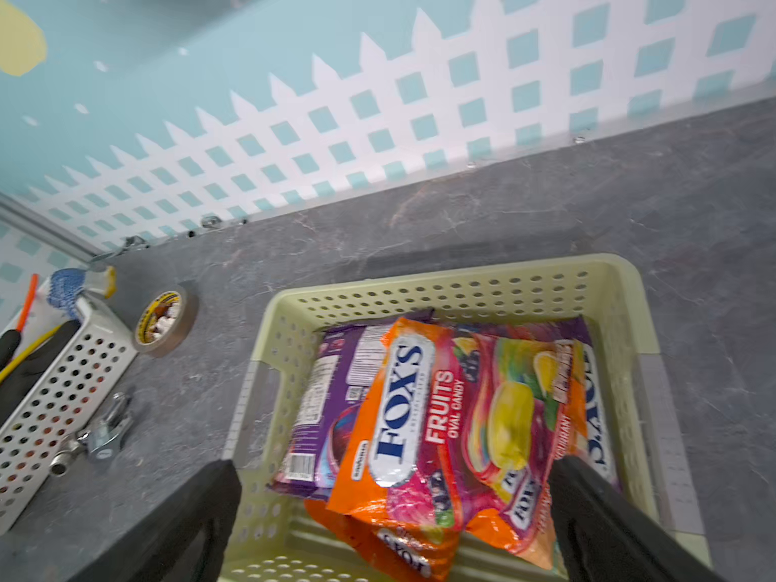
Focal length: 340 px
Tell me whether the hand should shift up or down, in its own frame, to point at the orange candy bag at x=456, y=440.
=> down
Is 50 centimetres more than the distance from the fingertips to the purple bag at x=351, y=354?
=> yes
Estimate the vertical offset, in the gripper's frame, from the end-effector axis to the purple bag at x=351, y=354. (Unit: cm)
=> 9.3 centimetres down
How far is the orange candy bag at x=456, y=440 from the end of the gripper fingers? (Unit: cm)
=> 12.5 centimetres
